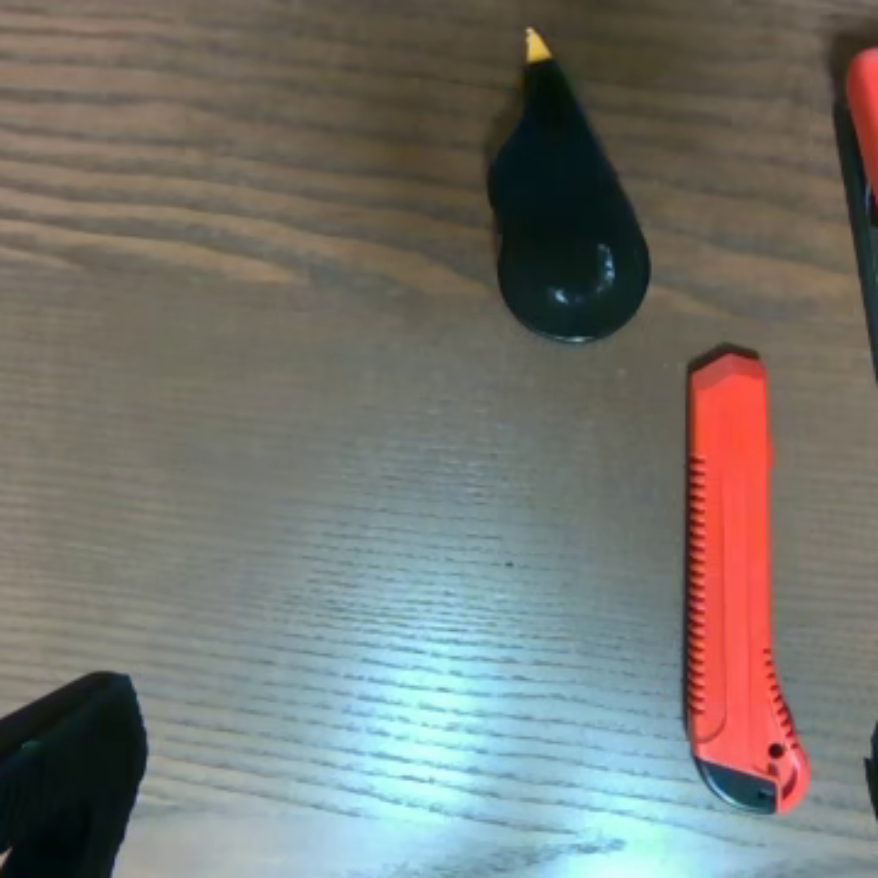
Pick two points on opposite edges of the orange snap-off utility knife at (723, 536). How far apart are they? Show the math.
Actual span ≈ 14.5 cm
Opposite edges: (705, 365), (754, 811)
Span in pixels = √((754 − 705)² + (811 − 365)²) = 449 px
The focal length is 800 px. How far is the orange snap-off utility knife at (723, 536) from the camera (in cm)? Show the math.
Depth = focal length × actual span ÷ span in pixels = 800 × 14.5 ÷ 449 = 25.8 cm
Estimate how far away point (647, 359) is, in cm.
26.1
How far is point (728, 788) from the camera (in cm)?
25.5
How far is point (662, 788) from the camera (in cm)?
27.1
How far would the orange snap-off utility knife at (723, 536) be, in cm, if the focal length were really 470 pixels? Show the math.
Depth = focal length × actual span ÷ span in pixels = 470 × 14.5 ÷ 449 = 15.2 cm
